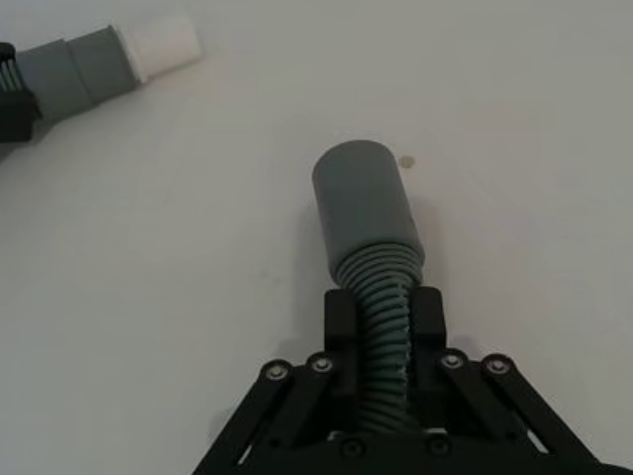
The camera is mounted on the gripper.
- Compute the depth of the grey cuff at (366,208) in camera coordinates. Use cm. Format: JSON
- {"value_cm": 17.6}
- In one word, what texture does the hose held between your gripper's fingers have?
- Ribbed
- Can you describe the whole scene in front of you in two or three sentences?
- Your black gripper reaches in from the bottom and holds a grey-green hose that ends in a smooth grey cylinder. At the upper left is a second grey cylindrical piece with a white end, next to something black. Behind them is a plain, pale surface with a small brownish spot on it.
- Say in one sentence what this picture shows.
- A black gripper holds a hose with a smooth grey end piece over a pale surface, with another grey piece with a white tip at the upper left.
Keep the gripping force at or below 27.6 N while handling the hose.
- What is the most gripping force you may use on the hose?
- 27.6 N
